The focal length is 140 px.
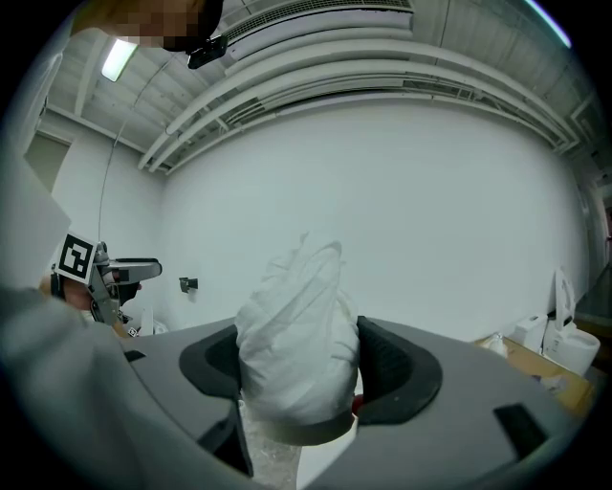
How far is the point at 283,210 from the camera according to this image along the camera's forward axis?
0.972 metres

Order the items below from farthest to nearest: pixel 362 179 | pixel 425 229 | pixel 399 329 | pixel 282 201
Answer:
pixel 282 201 > pixel 362 179 > pixel 425 229 > pixel 399 329

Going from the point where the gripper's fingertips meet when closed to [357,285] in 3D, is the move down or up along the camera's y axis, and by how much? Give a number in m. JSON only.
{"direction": "down", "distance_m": 0.187}

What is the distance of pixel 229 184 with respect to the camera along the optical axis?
1154 millimetres

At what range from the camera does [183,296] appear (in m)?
1.213

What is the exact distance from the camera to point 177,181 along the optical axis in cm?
147.7

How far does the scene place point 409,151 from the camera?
76.9 centimetres

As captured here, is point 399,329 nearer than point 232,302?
Yes

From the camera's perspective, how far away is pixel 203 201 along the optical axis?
1242 mm

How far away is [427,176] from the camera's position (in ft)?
2.375

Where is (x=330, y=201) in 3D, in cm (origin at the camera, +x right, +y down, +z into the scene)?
(15.3, -26.8, 88.6)

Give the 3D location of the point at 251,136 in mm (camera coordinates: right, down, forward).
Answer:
(-525, -1044, 1165)

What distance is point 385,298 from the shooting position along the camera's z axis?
0.733 meters

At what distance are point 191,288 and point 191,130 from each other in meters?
1.588

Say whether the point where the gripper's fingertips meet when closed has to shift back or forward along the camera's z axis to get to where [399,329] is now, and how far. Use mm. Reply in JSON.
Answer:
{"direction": "back", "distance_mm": 34}

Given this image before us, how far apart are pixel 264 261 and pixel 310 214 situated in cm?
44.7

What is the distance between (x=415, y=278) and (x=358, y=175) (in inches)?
28.34

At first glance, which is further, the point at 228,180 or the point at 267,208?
the point at 228,180

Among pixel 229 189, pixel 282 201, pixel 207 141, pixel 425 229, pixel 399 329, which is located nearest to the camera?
pixel 399 329

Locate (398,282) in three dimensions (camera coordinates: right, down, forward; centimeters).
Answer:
(52.2, 22.1, 72.4)

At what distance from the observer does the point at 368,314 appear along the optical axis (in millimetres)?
748

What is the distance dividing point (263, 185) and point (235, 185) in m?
0.299

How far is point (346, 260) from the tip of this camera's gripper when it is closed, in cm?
75.4

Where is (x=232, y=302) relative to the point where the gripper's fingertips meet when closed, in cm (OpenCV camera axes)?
(-57.1, 41.3, 91.7)

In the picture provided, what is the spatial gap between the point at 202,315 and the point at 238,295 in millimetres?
554

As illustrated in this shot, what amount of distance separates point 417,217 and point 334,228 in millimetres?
511
